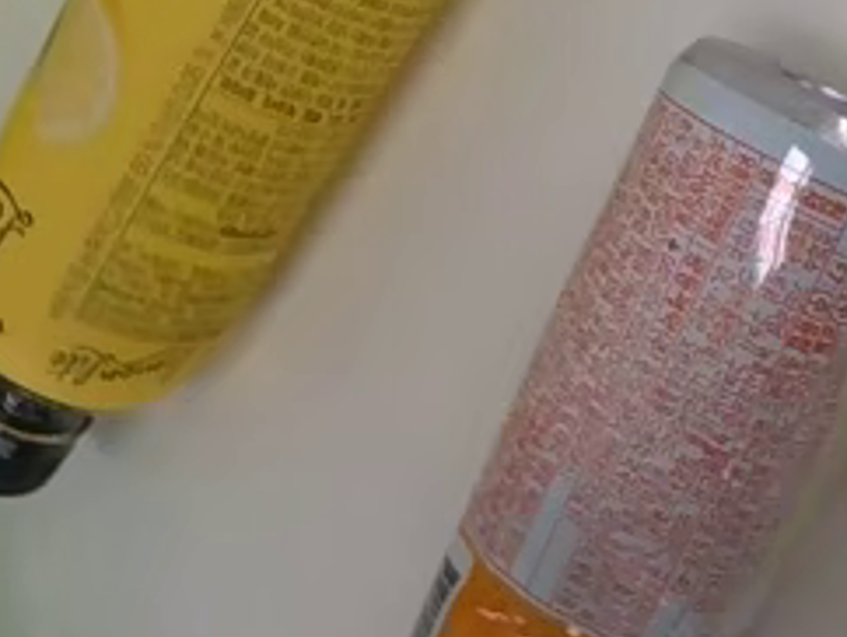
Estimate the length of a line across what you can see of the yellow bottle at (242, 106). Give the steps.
Actual span: about 6.4 cm
Endpoints: (61, 13), (350, 162)
Apparent span = sqrt((350 - 61)^2 + (162 - 13)^2) = 325 px
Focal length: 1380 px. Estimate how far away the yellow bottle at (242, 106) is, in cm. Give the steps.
Distance = focal length * actual span / apparent span = 1380 * 6.4 / 325 = 27.2 cm
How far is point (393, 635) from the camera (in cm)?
30.0
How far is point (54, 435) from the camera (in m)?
0.32
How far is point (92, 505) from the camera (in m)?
0.36
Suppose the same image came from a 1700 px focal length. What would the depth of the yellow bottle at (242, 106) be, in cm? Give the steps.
Distance = focal length * actual span / apparent span = 1700 * 6.4 / 325 = 33.5 cm
